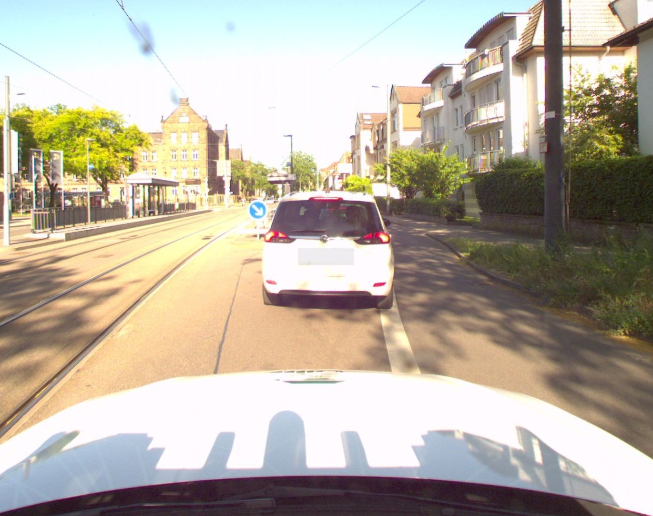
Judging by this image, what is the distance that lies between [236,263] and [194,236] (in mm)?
8600

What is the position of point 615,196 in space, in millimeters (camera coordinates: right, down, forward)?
(6988, -1527, 11551)

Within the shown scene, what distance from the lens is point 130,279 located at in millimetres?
8839

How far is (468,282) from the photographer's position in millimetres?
8691

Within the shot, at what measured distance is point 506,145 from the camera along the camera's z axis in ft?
83.4

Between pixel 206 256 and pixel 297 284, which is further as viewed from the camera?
pixel 206 256

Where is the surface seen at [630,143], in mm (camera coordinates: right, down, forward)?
(10916, -4148, 16934)

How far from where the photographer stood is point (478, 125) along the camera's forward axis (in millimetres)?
27156

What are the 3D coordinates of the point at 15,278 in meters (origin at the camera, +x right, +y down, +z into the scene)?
(-6.27, 0.41, 9.08)

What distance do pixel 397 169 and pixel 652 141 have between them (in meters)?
19.2

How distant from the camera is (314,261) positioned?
601 centimetres

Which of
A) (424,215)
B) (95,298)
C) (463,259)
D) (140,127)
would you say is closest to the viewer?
(95,298)

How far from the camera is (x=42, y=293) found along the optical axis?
25.0 ft

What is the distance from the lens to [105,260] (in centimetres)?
1159

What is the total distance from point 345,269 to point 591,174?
9546 mm

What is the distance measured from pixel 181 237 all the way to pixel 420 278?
12317 mm

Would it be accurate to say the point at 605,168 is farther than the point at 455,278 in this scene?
Yes

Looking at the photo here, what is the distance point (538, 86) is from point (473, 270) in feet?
57.5

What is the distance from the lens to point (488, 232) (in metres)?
17.3

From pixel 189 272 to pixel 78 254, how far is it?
6012mm

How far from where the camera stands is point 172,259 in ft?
38.7

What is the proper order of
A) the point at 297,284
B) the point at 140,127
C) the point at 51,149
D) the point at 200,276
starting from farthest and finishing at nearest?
1. the point at 140,127
2. the point at 51,149
3. the point at 200,276
4. the point at 297,284

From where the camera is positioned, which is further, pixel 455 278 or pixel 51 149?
pixel 51 149
